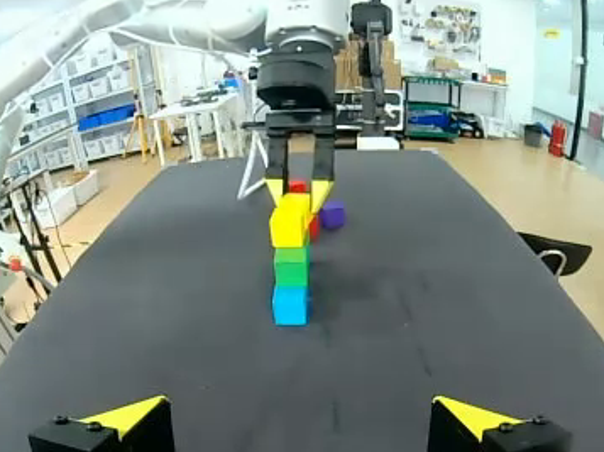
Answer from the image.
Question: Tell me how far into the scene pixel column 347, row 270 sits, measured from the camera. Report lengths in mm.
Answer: 418 millimetres

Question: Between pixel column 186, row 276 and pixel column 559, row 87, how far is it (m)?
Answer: 5.16 metres

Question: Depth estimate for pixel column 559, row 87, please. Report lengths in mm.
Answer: 3610 millimetres

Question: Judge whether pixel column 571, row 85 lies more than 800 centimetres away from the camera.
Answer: no

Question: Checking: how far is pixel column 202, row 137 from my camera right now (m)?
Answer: 3.99 metres

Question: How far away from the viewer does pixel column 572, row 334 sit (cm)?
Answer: 29 centimetres

